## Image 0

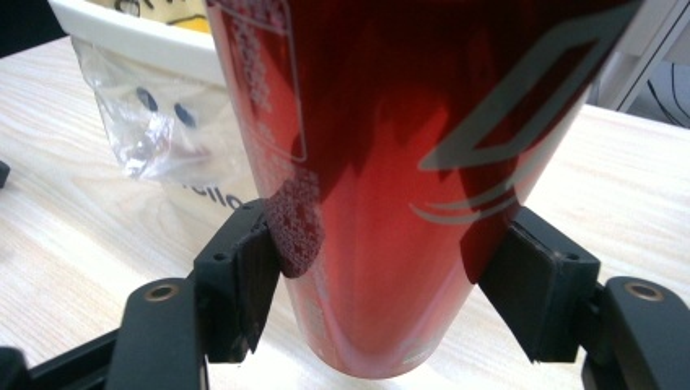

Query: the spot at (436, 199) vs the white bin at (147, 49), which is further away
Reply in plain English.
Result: The white bin at (147, 49) is further.
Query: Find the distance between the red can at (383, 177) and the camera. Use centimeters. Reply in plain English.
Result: 4.8 cm, roughly.
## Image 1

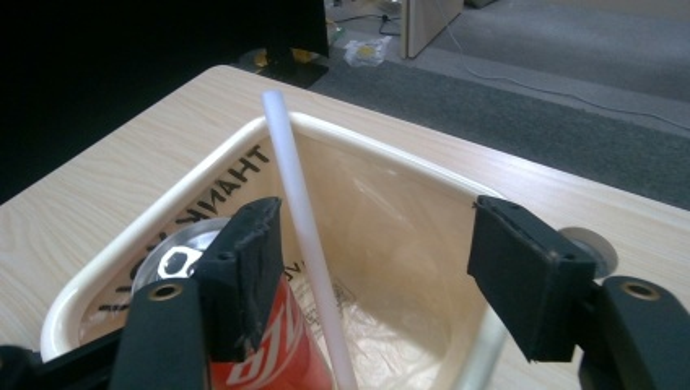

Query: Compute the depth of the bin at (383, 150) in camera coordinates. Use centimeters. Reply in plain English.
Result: I'd estimate 18.0 cm.
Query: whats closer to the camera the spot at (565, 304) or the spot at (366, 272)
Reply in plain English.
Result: The spot at (565, 304), it seems.
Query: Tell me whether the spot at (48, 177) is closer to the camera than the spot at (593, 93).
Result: Yes
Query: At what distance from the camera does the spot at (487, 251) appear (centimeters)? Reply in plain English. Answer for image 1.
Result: The depth is 9.0 cm.
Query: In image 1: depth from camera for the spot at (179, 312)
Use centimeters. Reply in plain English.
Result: Looks like 5.9 cm.
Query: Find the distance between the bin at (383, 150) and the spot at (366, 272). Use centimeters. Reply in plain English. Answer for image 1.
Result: About 12.8 cm.
